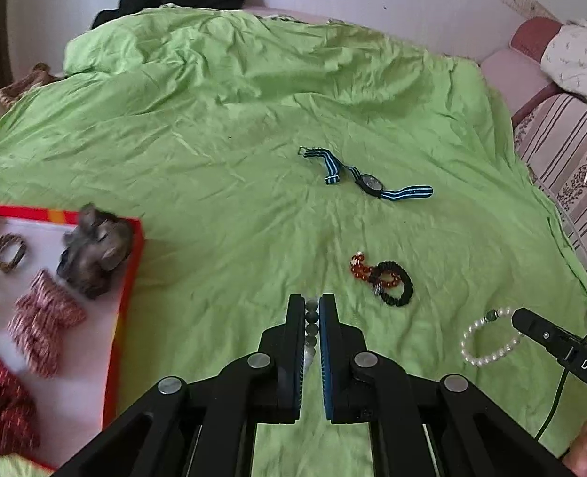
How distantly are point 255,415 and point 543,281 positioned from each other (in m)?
0.52

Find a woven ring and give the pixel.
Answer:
[10,252]

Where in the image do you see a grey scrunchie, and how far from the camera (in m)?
(97,254), 0.203 m

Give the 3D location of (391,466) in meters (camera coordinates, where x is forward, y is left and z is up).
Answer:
(0.043, -0.019, -0.047)

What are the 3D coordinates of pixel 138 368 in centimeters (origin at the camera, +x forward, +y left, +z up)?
(20.6, 13.5, -11.2)

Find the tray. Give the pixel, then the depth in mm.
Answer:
(123, 289), 224 mm

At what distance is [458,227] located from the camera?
0.41 meters

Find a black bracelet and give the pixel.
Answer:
(392, 282)

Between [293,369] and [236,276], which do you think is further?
[236,276]

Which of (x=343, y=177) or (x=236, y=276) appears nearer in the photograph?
(x=236, y=276)

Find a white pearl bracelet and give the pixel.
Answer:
[489,339]

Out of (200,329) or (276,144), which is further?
(276,144)

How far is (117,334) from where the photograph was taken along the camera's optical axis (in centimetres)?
20.3

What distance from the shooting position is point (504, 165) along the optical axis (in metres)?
0.53

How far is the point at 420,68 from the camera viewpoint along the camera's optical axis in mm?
527

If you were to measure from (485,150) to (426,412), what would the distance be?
642 millimetres

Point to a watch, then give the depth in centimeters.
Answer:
(372, 181), 43.7 centimeters

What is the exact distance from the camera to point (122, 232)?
0.22 metres

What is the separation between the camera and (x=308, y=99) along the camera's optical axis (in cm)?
51.5

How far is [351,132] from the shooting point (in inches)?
20.50

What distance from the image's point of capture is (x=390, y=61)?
50.8 centimetres

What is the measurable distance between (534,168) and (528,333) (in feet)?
1.96

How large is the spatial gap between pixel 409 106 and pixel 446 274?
15.43 inches
